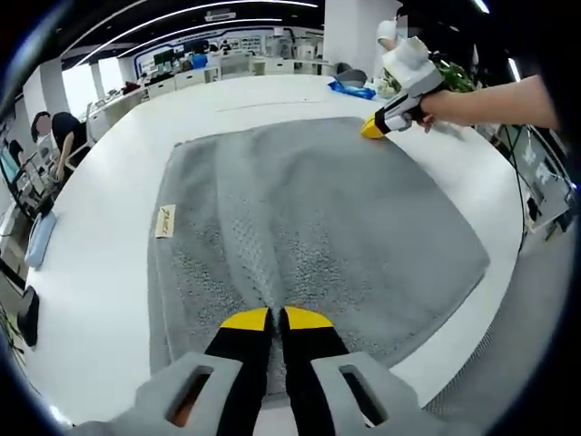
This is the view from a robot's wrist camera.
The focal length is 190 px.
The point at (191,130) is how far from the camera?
313 millimeters

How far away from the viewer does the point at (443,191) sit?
218 millimeters

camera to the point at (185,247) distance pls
139 millimeters

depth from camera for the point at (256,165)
202 millimeters

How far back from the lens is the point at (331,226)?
155 millimeters

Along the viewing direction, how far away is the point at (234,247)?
138 millimeters

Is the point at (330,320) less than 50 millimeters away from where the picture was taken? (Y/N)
N

